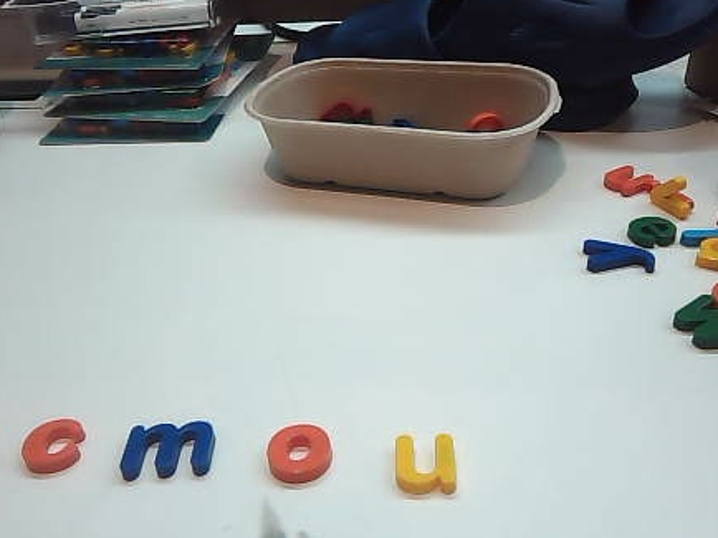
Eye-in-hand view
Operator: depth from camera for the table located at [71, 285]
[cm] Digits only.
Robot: 39.6
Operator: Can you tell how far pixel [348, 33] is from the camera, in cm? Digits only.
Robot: 57.1
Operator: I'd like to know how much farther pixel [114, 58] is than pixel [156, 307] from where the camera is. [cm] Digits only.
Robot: 19.7
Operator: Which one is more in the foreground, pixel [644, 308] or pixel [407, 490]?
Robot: pixel [407, 490]
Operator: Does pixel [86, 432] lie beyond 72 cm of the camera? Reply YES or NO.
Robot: NO
